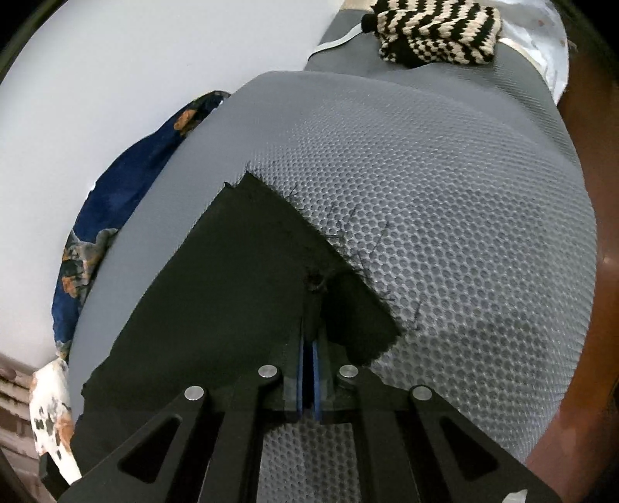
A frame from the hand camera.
The z-distance from the camera to the pants located at (x=240, y=279) is 15 cm.
The spot at pixel (x=466, y=413) is at a depth of 7 cm.
The range from the camera to the spot at pixel (x=134, y=244) is 32 cm.
Measured from the camera, the spot at pixel (x=273, y=317) is 13 cm away.
As far as I can tell, the spot at pixel (x=483, y=303) is 9 cm from the camera.
The spot at pixel (x=301, y=166) sits 18 cm from the camera.
Looking through the camera, the spot at pixel (x=129, y=252) is about 33 cm away.
